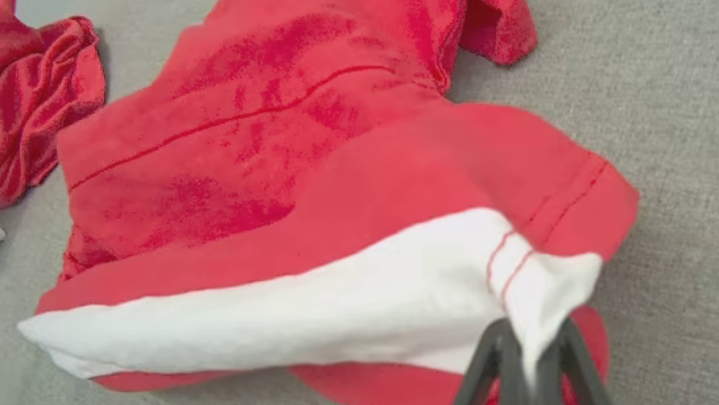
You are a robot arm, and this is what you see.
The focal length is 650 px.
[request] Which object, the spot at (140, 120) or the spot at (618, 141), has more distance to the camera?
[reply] That's the spot at (140, 120).
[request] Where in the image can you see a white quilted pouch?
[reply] I don't see a white quilted pouch.
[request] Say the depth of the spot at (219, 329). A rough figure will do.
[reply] Maybe 198 millimeters.
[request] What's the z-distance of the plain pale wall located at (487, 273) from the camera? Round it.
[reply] I don't see the plain pale wall anywhere in the frame.
